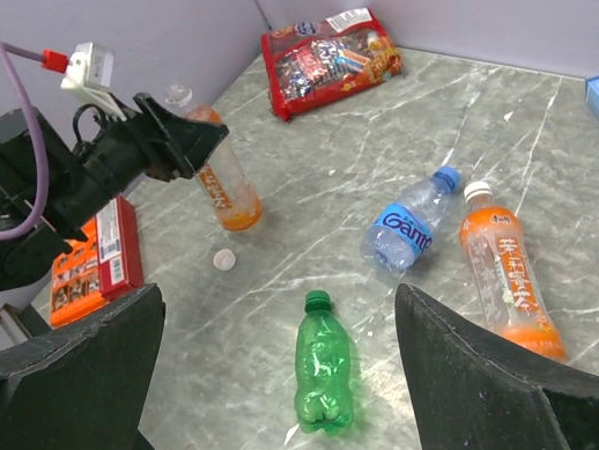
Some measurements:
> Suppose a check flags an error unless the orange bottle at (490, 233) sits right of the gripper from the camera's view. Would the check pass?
yes
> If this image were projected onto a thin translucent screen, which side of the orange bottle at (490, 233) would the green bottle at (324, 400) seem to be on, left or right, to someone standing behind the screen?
right
